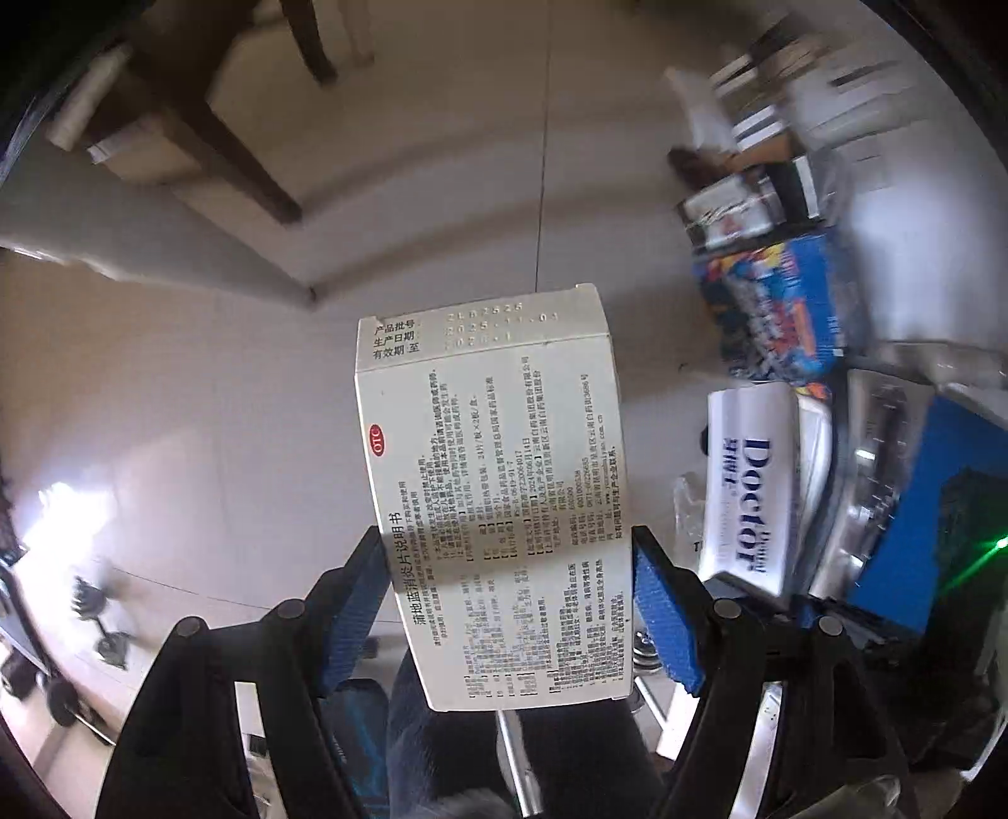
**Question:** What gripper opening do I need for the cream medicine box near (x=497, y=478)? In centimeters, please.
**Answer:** I'd say 6.9 centimeters.

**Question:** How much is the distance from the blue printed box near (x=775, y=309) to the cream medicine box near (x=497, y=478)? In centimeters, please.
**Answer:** 67.5 centimeters

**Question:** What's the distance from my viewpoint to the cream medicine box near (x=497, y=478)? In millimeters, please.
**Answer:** About 99 millimeters from the camera.

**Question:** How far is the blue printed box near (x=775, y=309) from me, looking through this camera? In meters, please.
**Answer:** 0.531 meters from the camera.

